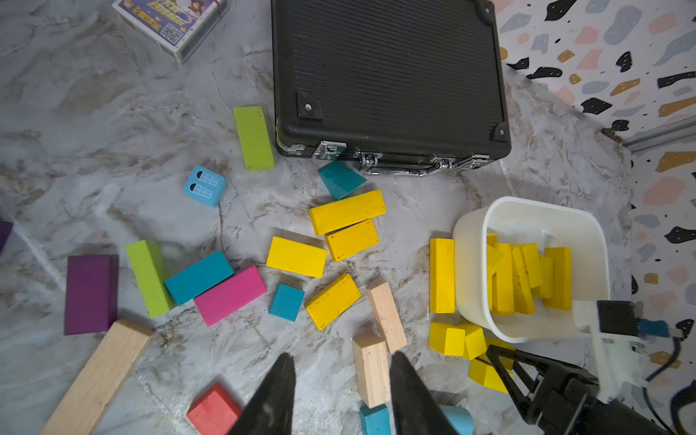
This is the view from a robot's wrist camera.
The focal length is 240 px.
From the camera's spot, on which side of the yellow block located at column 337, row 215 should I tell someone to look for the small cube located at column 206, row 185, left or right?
left
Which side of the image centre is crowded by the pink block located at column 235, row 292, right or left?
left
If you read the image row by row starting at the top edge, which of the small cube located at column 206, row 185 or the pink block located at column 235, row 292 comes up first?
the small cube
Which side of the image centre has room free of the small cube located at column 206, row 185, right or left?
right
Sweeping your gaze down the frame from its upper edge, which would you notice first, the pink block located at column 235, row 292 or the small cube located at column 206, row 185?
the small cube
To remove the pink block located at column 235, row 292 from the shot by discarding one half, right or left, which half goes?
left
